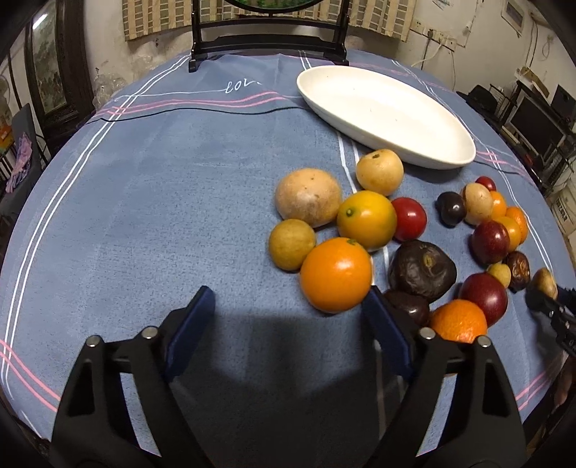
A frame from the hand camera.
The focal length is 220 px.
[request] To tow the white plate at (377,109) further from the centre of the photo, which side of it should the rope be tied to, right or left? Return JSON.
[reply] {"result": "right"}
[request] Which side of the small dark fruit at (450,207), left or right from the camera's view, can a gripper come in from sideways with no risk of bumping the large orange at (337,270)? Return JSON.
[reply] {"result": "right"}
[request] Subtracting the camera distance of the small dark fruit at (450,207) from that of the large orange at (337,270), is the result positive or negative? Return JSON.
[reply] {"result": "negative"}
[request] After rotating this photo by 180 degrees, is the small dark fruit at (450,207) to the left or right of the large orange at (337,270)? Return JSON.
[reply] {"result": "left"}
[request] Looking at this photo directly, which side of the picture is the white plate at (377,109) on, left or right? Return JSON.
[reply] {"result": "right"}
